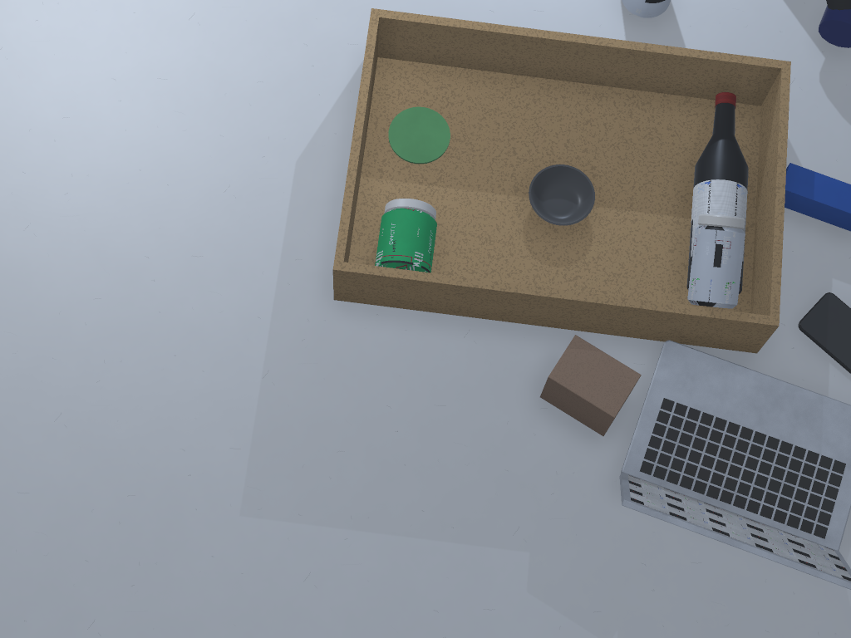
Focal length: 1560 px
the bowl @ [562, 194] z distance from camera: 2.3m
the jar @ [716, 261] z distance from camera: 2.1m
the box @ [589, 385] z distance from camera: 2.1m
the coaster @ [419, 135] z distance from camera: 2.3m
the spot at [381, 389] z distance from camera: 2.2m
